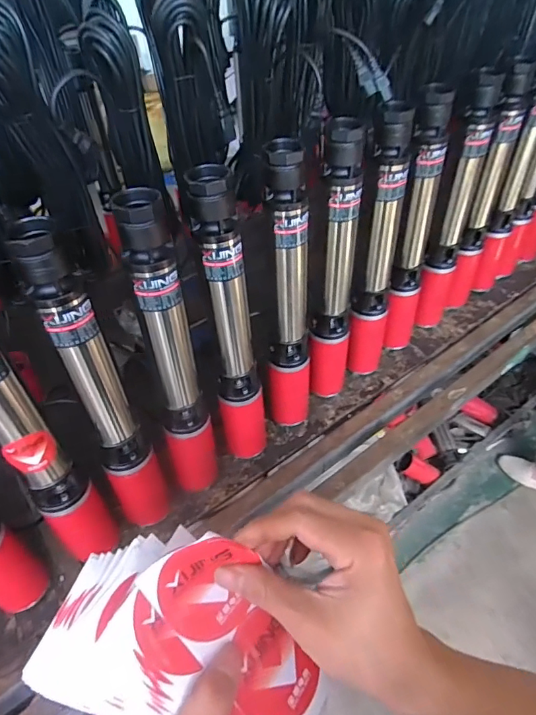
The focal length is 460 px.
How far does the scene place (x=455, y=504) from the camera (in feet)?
5.567

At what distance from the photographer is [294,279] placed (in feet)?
2.312

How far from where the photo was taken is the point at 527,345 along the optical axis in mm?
1086

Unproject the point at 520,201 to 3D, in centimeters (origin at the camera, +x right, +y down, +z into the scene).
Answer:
(59.6, -36.7, 108.4)

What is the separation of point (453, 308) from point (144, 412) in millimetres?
791

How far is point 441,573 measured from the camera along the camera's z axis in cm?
150.7

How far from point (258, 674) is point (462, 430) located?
175.8 cm

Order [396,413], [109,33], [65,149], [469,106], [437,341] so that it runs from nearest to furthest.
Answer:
[109,33]
[65,149]
[469,106]
[396,413]
[437,341]

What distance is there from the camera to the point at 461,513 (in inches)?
65.32

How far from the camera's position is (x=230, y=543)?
0.926 ft

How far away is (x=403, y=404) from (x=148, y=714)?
0.784 m

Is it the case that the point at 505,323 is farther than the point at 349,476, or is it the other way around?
the point at 505,323

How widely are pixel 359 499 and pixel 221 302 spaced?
1.110m

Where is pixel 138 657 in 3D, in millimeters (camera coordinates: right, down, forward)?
(-72, 166, 255)

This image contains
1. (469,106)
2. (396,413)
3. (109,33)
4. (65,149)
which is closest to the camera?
(109,33)

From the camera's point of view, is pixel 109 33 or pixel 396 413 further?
pixel 396 413

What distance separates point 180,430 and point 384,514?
1.047 m

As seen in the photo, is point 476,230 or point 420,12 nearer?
point 420,12

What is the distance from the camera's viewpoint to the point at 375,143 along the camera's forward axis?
0.694 meters

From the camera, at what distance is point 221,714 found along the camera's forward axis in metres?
0.251

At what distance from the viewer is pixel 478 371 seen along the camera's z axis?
1.029 metres

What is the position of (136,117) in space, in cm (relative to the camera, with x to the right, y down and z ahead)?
(-17.3, -31.7, 60.7)

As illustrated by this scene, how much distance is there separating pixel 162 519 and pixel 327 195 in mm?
579
